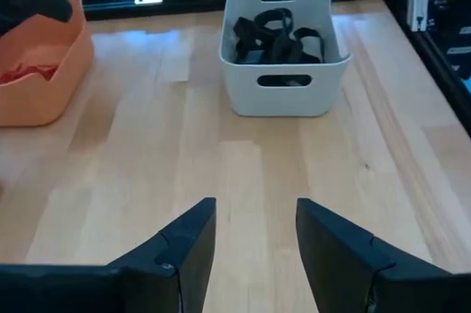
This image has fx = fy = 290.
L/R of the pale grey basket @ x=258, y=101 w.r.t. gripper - right
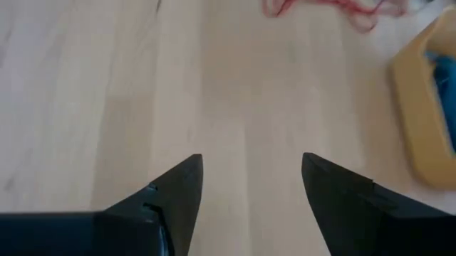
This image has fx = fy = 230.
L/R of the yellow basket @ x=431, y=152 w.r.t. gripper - right
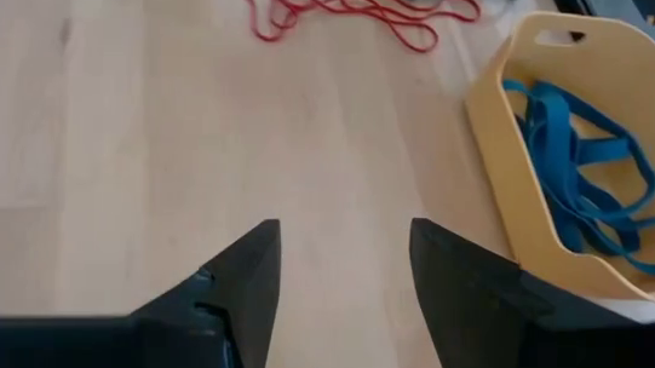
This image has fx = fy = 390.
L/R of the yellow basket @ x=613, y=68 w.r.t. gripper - right
